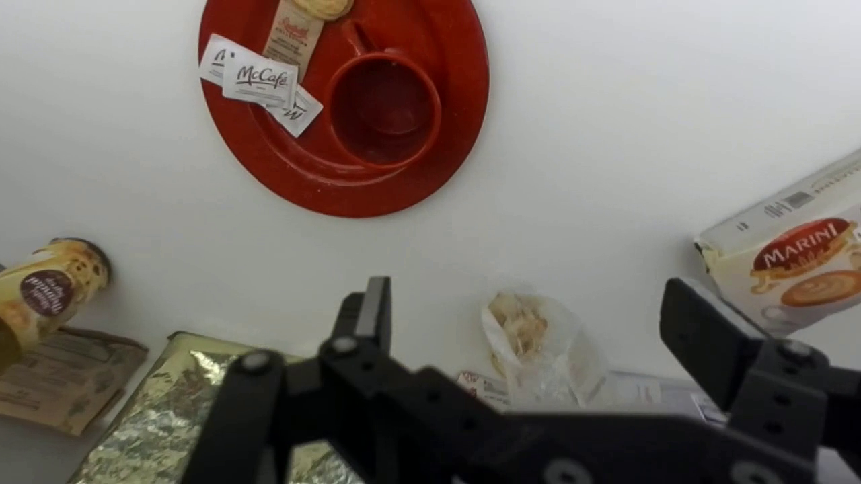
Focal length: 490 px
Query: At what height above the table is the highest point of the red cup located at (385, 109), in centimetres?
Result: 7.5 centimetres
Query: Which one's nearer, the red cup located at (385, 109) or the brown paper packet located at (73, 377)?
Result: the red cup
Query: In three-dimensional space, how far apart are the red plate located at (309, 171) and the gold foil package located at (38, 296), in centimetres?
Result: 29.4 centimetres
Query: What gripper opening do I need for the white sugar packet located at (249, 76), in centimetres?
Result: 4.1 centimetres
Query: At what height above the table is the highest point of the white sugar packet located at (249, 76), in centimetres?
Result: 1.9 centimetres
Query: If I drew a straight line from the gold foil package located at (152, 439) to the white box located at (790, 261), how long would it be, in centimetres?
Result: 62.3 centimetres
